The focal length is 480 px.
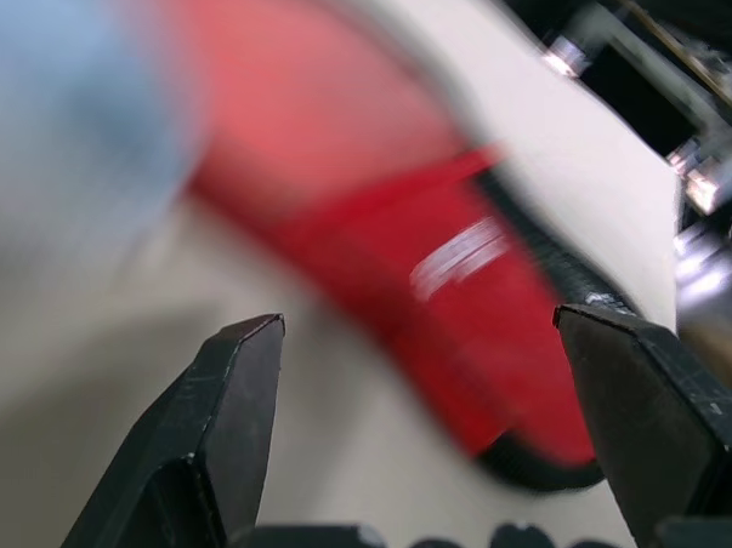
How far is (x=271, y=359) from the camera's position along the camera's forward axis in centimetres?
9.4

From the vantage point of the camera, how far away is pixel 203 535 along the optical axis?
6.4 cm

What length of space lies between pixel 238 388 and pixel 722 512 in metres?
0.07

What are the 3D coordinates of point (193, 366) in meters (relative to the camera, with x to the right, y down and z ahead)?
(-0.026, 0.014, 0.073)

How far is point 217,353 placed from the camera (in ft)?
0.25

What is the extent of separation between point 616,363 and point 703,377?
0.01m

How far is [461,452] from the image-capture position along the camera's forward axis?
0.473 feet

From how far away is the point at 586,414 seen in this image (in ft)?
0.30

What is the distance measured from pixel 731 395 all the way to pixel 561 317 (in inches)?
1.81

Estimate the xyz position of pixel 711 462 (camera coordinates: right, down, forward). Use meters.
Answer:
(0.043, 0.024, 0.059)

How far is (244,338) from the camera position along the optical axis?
0.265 feet

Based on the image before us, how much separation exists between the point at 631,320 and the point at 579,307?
0.02m

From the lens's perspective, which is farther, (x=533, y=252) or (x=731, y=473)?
(x=533, y=252)

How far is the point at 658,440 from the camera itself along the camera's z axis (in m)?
0.07

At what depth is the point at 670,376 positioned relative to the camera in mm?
68

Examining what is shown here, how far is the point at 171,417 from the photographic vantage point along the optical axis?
2.54 inches

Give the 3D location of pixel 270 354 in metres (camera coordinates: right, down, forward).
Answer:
(-0.019, 0.016, 0.094)
